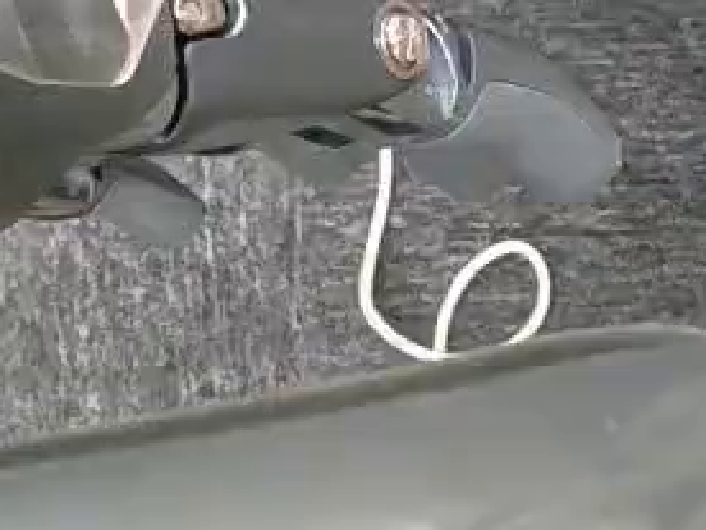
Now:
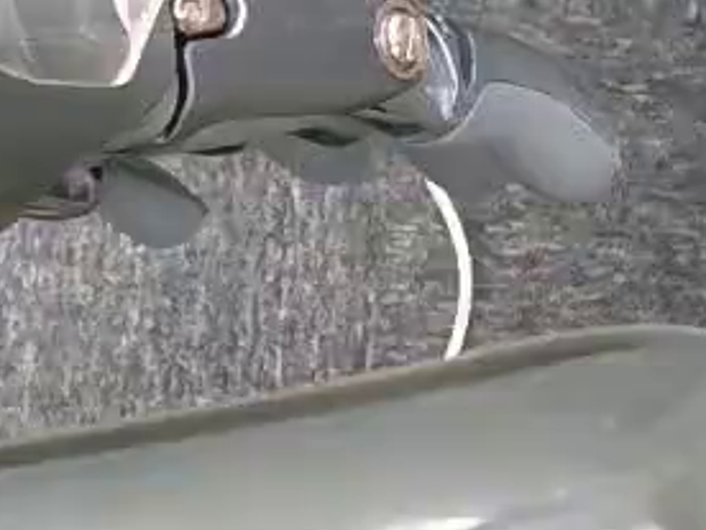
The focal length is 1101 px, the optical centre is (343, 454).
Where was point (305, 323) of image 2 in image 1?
[230, 201]
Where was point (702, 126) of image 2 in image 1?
out of view
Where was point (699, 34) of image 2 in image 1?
out of view
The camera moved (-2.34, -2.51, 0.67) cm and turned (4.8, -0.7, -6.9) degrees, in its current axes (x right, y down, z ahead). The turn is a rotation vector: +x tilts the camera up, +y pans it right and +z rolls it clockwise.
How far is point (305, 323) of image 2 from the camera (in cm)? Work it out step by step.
In image 1: (230, 201)
Lens distortion: small
Without the rotation = (230, 201) rotated by (-4.8, 0.7, 6.9) degrees = (270, 286)
Parallax in y = 286 - 323 = -37 px
Pixels from centre = 286 - 454 = -168 px
Depth = (focal length · move down - pixels from centre · move ahead) / parallax = (1101 · (-2.51) - (-168) · 0.67) / (-37) = (-2763.51 - (-112.56)) / (-37) = -2650.95 / (-37) = 71.6 cm
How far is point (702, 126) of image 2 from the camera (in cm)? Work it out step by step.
In image 1: out of view, so can't triangulate
Depth by eye ≈ 68.3 cm
